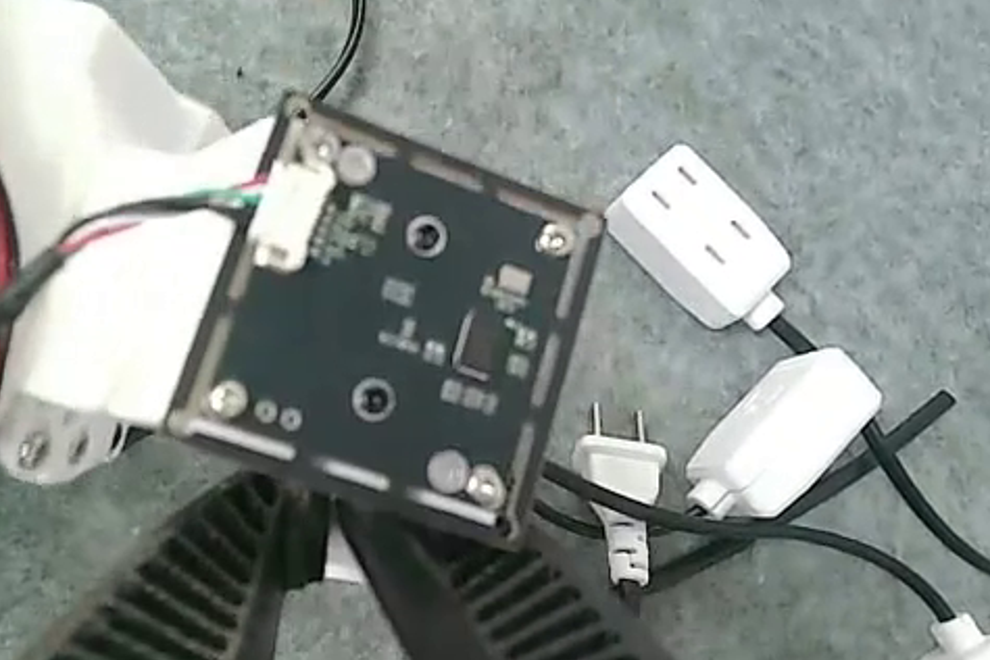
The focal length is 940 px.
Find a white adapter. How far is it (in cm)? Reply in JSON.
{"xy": [757, 463], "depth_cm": 24.1}
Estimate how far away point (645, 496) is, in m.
0.24
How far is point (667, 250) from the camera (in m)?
0.27
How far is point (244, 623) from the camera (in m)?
0.10
